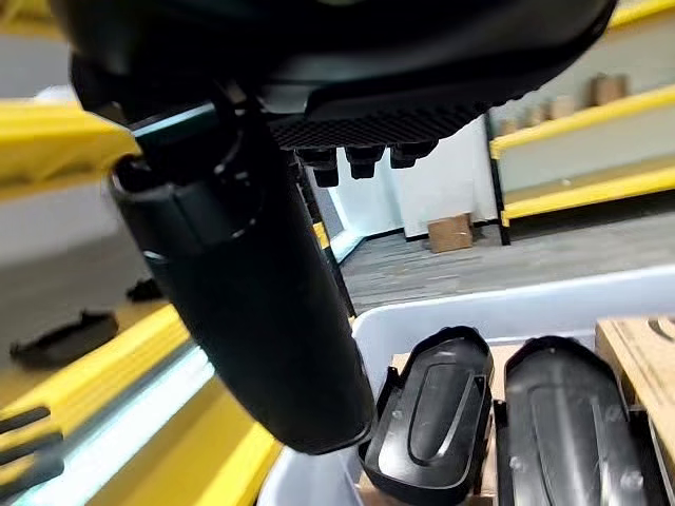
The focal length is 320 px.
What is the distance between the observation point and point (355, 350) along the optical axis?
8.7cm

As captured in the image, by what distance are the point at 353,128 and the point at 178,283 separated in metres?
0.05

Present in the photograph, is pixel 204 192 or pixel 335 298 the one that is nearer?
pixel 204 192

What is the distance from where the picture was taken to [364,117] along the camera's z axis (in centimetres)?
7.1

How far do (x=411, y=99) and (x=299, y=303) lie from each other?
4.8 cm

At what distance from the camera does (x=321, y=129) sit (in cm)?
7.7

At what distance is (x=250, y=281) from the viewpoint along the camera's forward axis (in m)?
0.06

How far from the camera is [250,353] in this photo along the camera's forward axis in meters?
0.07

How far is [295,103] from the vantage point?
0.208 ft

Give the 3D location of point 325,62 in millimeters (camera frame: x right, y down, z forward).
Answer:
(-2, -34, 55)

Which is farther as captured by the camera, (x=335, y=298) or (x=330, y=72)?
(x=335, y=298)

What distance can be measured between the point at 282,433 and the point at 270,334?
36 millimetres

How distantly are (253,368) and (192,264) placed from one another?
0.03 m

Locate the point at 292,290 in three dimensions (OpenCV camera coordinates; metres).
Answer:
(-0.009, 0.006, 0.067)

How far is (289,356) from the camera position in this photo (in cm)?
7.2

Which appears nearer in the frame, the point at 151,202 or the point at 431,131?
the point at 151,202

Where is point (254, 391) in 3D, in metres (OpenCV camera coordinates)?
(-0.020, 0.032, 0.077)

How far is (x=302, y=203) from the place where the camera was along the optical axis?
0.07 m

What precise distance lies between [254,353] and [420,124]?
6.6cm

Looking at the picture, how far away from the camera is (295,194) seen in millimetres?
68
